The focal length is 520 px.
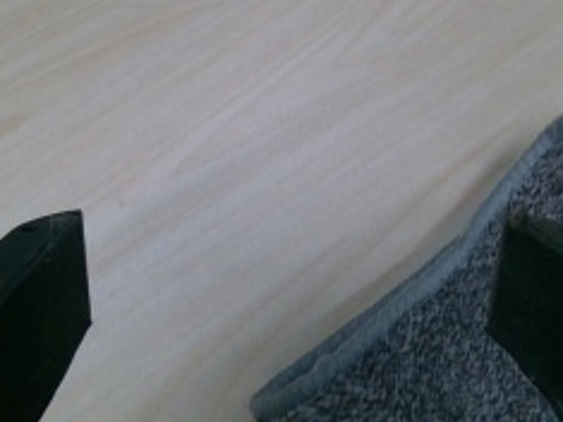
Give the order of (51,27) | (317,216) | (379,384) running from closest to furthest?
(379,384) → (317,216) → (51,27)

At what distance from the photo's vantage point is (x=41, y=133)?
190 millimetres

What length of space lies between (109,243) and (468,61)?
14.9cm

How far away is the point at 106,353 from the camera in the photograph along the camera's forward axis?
163mm

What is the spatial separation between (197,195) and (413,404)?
96 mm

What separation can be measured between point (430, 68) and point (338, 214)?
0.07 meters

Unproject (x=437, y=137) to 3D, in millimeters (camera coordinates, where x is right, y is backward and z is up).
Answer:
(55, -189, 26)

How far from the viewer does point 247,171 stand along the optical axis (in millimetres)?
185

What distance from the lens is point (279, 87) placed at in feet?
0.65

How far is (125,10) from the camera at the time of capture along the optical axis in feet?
0.69

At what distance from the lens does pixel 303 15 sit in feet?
0.68

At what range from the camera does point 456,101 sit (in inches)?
7.66

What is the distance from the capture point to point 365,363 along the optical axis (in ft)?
0.51

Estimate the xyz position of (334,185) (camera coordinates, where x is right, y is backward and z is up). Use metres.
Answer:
(0.018, -0.183, 0.009)

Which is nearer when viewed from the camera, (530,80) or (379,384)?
(379,384)

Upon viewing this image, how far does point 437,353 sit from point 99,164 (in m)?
0.13

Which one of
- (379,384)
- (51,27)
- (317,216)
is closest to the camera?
(379,384)

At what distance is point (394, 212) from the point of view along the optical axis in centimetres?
18.0

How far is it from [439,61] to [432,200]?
57mm

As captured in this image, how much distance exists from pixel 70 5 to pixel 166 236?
4.38 inches

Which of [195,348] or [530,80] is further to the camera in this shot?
[530,80]

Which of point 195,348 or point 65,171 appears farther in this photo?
point 65,171

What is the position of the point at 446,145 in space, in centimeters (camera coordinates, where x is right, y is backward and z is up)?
(5.8, -18.8, 2.3)
